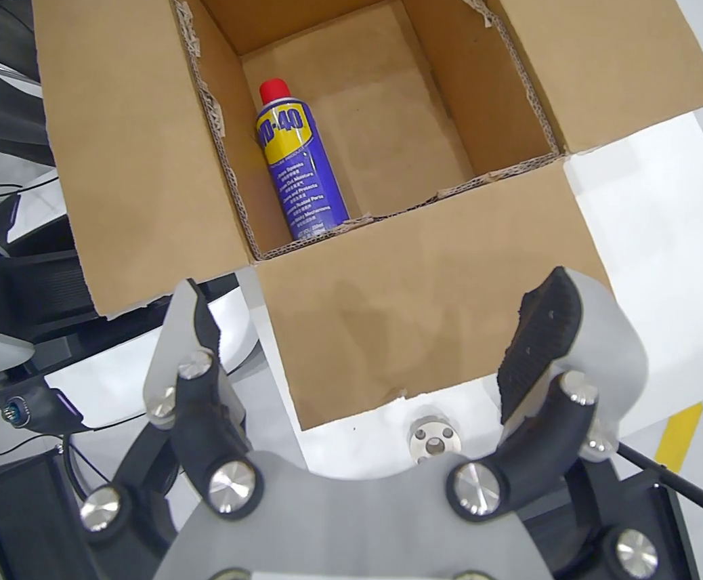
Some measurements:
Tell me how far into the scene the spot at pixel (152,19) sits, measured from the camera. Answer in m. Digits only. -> 0.237
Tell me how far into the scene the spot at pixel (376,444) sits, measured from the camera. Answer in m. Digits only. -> 0.393
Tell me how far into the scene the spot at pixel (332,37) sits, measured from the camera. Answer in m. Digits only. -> 0.376
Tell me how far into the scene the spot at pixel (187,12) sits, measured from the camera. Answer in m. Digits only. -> 0.247
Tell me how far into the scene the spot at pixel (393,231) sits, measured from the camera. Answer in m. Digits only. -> 0.222
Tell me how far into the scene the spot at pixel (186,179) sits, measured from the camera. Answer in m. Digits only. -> 0.235
